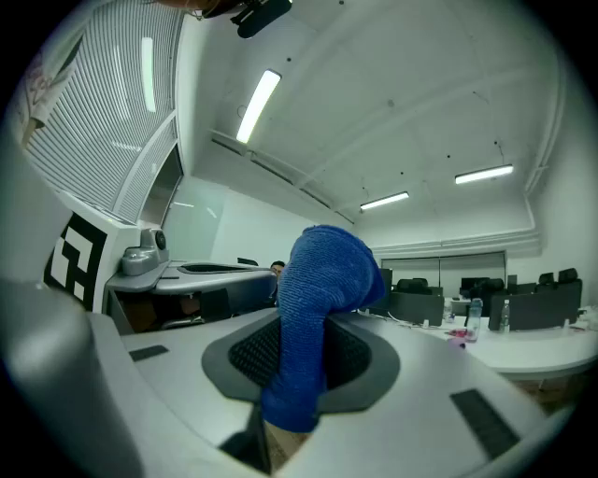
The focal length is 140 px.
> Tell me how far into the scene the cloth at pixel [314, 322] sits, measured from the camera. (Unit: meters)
I'd estimate 0.087 m.
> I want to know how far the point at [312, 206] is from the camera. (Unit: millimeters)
I'd estimate 4164 mm.
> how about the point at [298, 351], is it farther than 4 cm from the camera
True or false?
true
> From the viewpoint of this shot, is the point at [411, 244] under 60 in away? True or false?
false
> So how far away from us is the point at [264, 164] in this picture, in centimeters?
About 336.7 cm from the camera.
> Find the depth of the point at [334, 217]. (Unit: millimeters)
Maybe 4672 mm.
